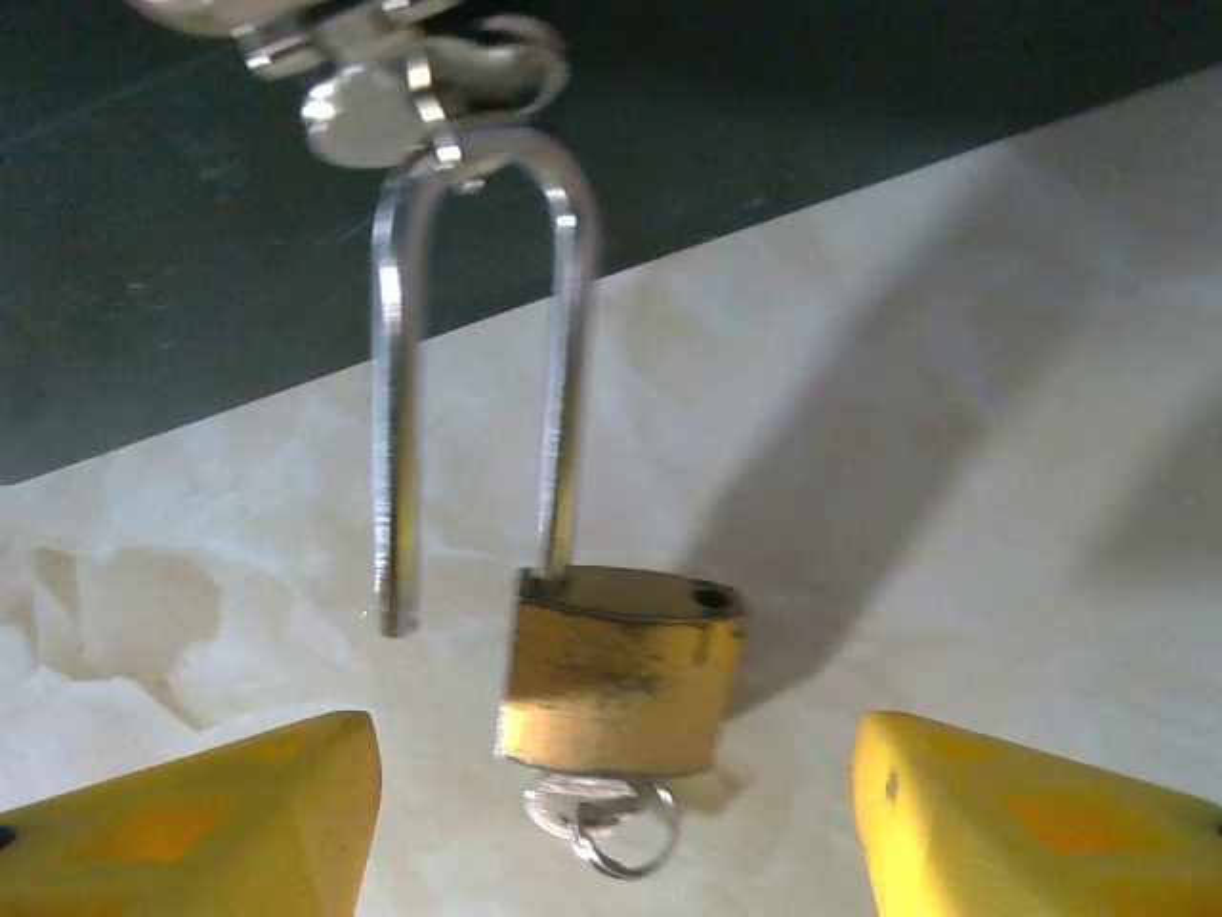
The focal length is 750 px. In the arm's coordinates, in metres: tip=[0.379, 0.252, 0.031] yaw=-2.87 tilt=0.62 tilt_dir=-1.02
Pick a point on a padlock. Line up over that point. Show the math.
Padlock: at (621, 669)
Spot straight below the gripper: (620, 745)
Gap right in the picture ≈ 0.001 m
Gap up in the picture ≈ 0.009 m
Picture right, in the arm's axes = (cos(yaw), sin(yaw)) = (cos(-2.87), sin(-2.87)) = (-0.963, -0.268)
Picture up, in the arm's axes = (-sin(yaw), cos(yaw)) = (0.268, -0.963)
Move = gap right × picture right + gap up × picture up = 0.001 × (-0.963, -0.268) + 0.009 × (0.268, -0.963) = (0.001, -0.009) m
Target = tip + move = (0.379, 0.252) + (0.001, -0.009) = (0.380, 0.243) m
Distance to move = √(0.001² + (-0.009)²) = 0.009 m
Lined up to begin with (within 0.02 m)? 0.009 < 0.02, so yes
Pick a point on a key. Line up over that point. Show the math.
Key: at (558, 803)
Spot straight below the gripper: (620, 745)
Gap right in the picture ≈ -0.013 m
Gap up in the picture ≈ -0.013 m
Picture right, in the arm's axes = (cos(yaw), sin(yaw)) = (cos(-2.87), sin(-2.87)) = (-0.963, -0.268)
Picture up, in the arm's axes = (-sin(yaw), cos(yaw)) = (0.268, -0.963)
Move = gap right × picture right + gap up × picture up = -0.013 × (-0.963, -0.268) + (-0.013) × (0.268, -0.963) = (0.009, 0.016) m
Target = tip + move = (0.379, 0.252) + (0.009, 0.016) = (0.388, 0.268) m
Distance to move = √(0.009² + 0.016²) = 0.018 m
Lined up to begin with (within 0.02 m)? 0.018 < 0.02, so yes
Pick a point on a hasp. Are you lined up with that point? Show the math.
Hasp: at (411, 86)
Spot straight below the gripper: (620, 745)
Gap right in the picture ≈ -0.008 m
Gap up in the picture ≈ 0.060 m
Picture right, in the arm's axes = (cos(yaw), sin(yaw)) = (cos(-2.87), sin(-2.87)) = (-0.963, -0.268)
Picture up, in the arm's axes = (-sin(yaw), cos(yaw)) = (0.268, -0.963)
Move = gap right × picture right + gap up × picture up = -0.008 × (-0.963, -0.268) + 0.060 × (0.268, -0.963) = (0.024, -0.056) m
Target = tip + move = (0.379, 0.252) + (0.024, -0.056) = (0.403, 0.196) m
Distance to move = √(0.024² + (-0.056)²) = 0.061 m
Lined up (within 0.02 m)? 0.061 ≥ 0.02, so no
